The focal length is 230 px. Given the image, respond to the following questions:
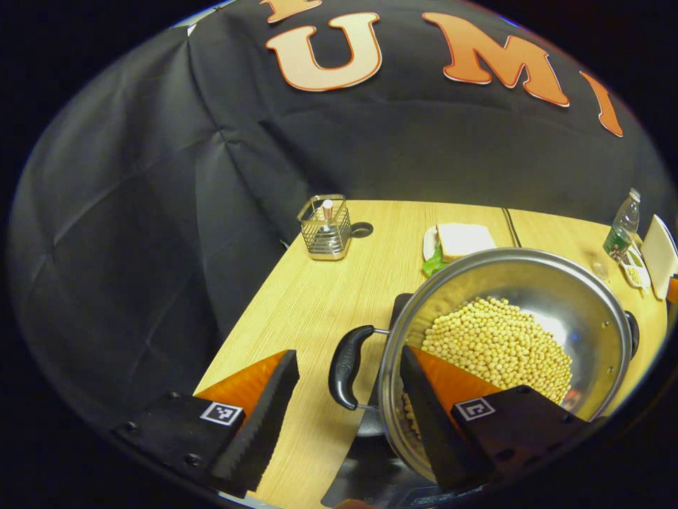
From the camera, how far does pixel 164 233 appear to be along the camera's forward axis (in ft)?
1.90

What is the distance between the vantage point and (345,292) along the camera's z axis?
0.41m

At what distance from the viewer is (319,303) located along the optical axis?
15.94 inches

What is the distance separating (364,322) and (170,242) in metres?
0.68

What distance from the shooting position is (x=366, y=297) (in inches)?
15.54

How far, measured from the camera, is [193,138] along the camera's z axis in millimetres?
617

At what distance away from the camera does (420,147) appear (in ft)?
1.67

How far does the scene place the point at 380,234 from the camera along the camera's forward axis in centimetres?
53.0

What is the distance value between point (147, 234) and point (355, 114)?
0.74 m

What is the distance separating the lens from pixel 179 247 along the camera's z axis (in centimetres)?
63.5

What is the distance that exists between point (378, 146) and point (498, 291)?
1.692 feet

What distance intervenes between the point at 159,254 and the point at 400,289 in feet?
2.36

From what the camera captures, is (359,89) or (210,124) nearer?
(359,89)

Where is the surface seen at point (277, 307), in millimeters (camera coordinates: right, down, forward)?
(-119, 116, 416)

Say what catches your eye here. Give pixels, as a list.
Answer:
- black cooktop [400,306]

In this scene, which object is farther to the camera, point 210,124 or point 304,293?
point 210,124

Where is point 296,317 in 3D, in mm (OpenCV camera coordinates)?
(-78, 128, 390)
